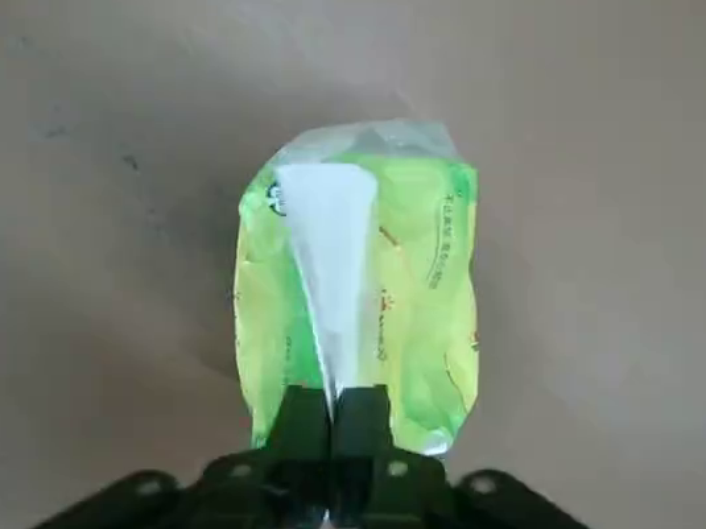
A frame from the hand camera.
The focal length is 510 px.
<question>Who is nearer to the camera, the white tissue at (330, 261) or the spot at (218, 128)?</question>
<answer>The nearer one is the white tissue at (330, 261).</answer>
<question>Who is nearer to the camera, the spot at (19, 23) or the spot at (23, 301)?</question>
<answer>The nearer one is the spot at (19, 23).</answer>
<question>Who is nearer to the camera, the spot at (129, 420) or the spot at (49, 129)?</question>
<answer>The nearer one is the spot at (49, 129).</answer>
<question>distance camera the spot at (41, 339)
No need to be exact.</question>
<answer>Around 25 centimeters.</answer>
